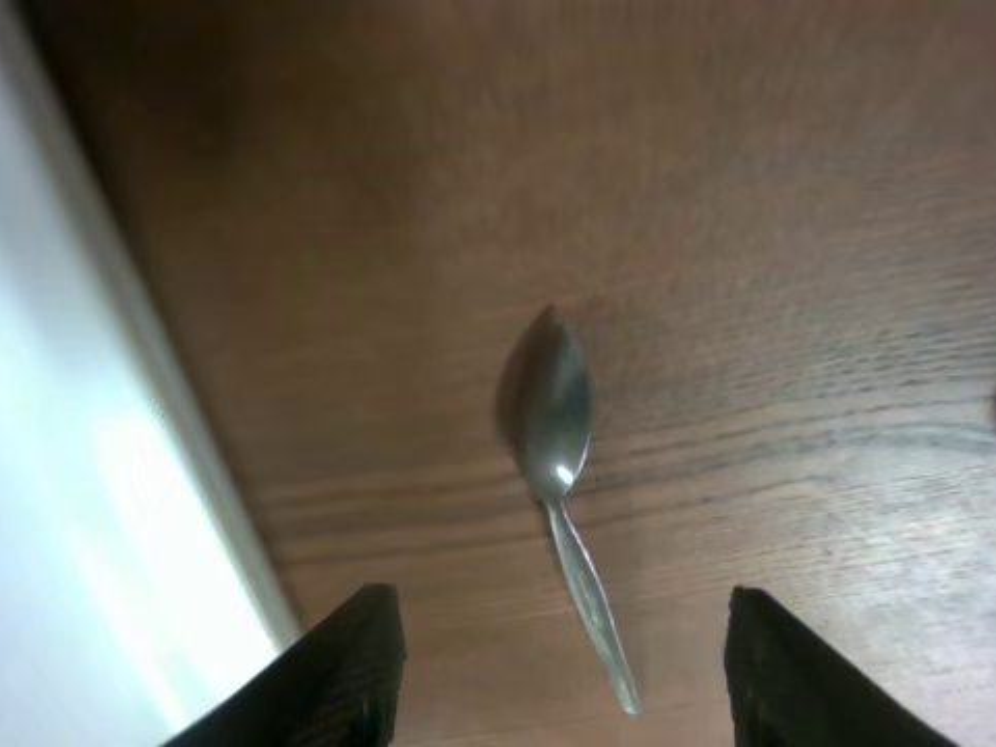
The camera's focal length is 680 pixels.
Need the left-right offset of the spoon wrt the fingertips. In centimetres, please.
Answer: Left 0.3 cm.
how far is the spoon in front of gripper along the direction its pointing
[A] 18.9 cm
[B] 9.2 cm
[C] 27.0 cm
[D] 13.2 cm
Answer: B
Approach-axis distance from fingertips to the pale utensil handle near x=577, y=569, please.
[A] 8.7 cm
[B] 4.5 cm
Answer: A
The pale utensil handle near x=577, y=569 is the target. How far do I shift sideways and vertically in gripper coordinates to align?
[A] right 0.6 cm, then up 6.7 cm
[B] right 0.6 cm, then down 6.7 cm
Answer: B
